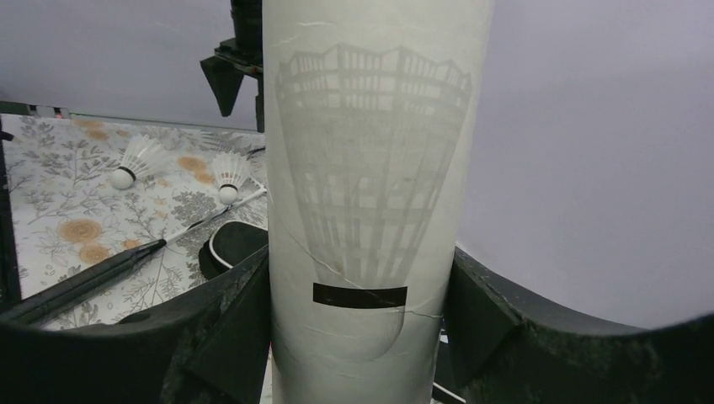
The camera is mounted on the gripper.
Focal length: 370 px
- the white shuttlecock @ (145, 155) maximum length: 78 mm
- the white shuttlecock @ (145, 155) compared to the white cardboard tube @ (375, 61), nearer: the white cardboard tube
